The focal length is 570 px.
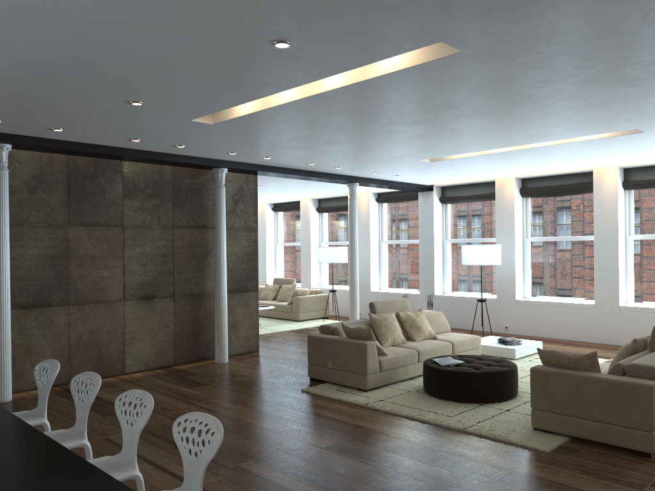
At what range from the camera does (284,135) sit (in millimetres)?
6593

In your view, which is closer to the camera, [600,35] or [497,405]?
[600,35]

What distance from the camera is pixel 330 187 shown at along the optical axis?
12.1 metres

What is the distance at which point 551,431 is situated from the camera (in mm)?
5048

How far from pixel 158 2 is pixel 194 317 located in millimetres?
5994

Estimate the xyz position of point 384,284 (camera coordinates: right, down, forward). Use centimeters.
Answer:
(136, 93, 1347)

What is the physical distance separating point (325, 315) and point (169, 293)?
5920 mm

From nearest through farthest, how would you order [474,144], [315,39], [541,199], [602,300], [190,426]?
[190,426] → [315,39] → [474,144] → [602,300] → [541,199]

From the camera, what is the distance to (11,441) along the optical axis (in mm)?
2827

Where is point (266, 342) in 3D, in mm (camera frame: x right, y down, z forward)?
(-1104, 1752, 10254)

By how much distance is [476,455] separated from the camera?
15.0ft

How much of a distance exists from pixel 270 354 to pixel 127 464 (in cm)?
580

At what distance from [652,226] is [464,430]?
6.32m

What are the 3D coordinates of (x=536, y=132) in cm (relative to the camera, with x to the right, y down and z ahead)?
(242, -131, 656)

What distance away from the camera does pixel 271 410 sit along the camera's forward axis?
5891mm

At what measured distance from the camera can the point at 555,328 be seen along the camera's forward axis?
33.6 ft

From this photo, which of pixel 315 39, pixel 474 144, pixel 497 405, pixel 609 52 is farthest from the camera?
pixel 474 144

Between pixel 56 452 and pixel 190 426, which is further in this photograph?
pixel 190 426

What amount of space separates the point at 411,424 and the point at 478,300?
5.26 meters

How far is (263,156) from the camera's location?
8.02 m

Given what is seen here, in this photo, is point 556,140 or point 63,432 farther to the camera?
point 556,140

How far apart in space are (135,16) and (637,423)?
4.63m

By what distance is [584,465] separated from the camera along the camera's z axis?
4326 mm
